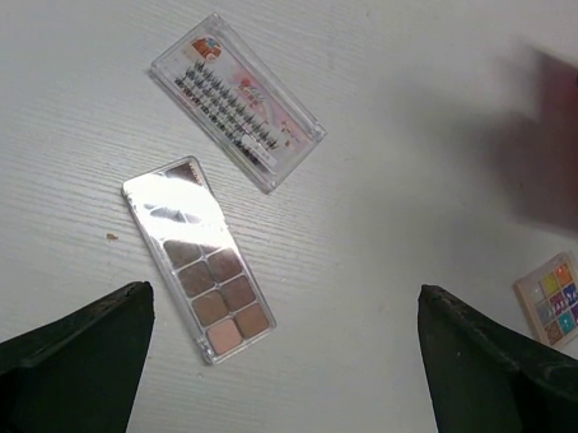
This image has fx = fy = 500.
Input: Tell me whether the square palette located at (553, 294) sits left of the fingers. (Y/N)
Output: N
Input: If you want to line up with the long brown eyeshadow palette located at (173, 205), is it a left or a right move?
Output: left
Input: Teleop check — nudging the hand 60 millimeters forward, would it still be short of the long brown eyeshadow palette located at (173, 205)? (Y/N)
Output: Y
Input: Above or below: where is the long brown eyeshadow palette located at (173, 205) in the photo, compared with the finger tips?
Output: above
